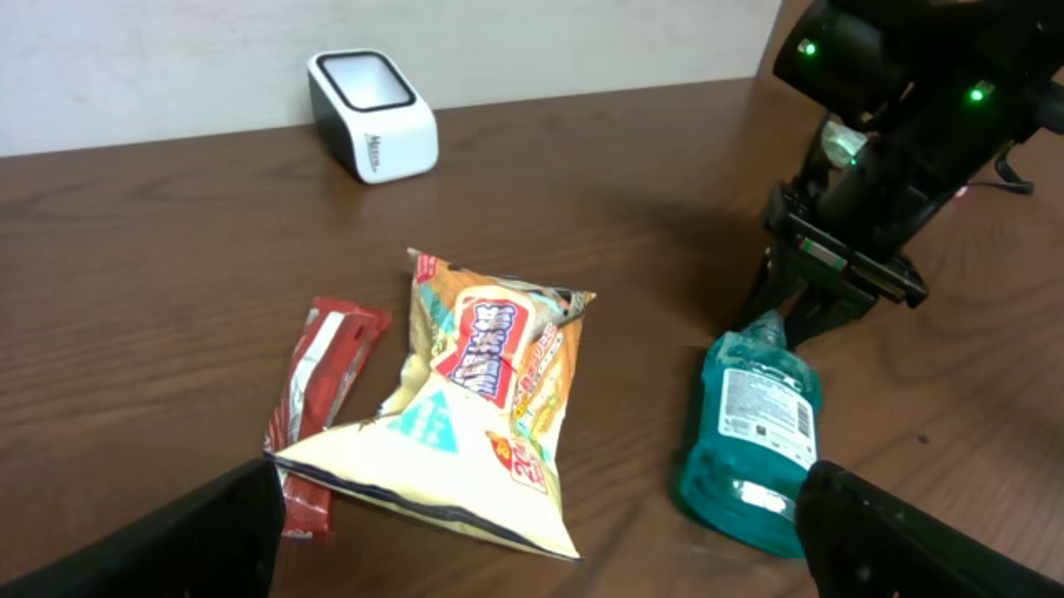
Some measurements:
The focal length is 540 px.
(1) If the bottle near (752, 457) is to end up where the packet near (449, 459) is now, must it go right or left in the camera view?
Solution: left
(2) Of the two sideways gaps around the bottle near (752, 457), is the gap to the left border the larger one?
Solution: yes
